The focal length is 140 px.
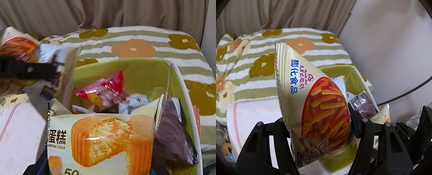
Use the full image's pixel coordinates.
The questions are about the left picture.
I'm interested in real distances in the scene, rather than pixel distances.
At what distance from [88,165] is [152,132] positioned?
0.154 feet

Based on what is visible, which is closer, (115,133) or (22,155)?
(115,133)

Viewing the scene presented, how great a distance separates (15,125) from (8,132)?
0.133 ft

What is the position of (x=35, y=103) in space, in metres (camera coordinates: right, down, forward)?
(-0.090, 0.017, 0.152)

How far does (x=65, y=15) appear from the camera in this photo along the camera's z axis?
4.217 ft

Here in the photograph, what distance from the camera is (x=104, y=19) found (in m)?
1.24

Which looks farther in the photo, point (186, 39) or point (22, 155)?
point (186, 39)

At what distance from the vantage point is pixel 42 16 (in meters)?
1.28

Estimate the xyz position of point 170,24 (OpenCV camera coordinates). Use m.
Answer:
(0.615, -0.655, 1.137)

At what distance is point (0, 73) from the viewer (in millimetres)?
80

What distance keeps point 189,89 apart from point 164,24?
36.62 inches

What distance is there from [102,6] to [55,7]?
51.6 cm

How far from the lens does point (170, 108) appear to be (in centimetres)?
18.1

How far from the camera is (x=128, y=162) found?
2.93 inches

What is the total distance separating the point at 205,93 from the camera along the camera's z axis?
517mm

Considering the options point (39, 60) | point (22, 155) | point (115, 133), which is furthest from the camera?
point (22, 155)

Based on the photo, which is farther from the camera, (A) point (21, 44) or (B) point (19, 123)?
(B) point (19, 123)

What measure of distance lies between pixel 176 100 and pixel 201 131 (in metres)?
0.34

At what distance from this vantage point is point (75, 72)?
0.32m

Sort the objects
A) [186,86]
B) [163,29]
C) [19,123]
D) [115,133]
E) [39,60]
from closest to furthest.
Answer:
[115,133]
[39,60]
[19,123]
[186,86]
[163,29]

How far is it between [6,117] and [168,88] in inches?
23.43

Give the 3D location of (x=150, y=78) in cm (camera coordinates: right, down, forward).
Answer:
(10.4, -2.6, 32.3)

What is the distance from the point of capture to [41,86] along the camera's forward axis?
144 mm
